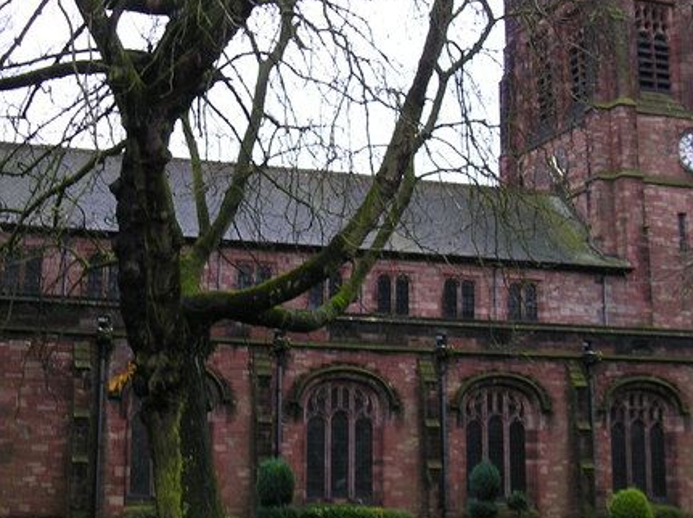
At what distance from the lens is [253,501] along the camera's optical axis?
29.0 m

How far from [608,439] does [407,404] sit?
239 inches

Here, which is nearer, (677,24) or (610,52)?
(610,52)

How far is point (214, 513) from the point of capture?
11.4 m

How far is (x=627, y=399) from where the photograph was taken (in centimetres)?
3364

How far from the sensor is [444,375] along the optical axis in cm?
3157

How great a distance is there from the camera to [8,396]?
28.1m

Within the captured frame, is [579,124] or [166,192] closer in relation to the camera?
[166,192]

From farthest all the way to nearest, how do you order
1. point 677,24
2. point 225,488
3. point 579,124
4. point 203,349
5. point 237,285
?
point 677,24 → point 237,285 → point 225,488 → point 579,124 → point 203,349

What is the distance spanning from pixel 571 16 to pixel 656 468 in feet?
75.3

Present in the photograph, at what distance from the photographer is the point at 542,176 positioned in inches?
1842

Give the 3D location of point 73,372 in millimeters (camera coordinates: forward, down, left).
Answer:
(28275, 2761, 6661)

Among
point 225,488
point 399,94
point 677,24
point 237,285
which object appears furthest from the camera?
point 677,24

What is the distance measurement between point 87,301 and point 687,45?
2719 cm

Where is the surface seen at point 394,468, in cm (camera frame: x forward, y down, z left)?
(3059, 550, -126)

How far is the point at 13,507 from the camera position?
27.5 metres

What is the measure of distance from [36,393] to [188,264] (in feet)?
56.2

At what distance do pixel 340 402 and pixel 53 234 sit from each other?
1887 cm

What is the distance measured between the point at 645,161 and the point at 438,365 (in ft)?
51.0

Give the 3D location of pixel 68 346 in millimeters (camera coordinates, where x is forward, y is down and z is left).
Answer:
(28759, 2172, 6898)

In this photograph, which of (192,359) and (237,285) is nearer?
(192,359)

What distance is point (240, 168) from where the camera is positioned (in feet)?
37.3

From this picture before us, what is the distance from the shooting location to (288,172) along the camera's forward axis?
12187 millimetres
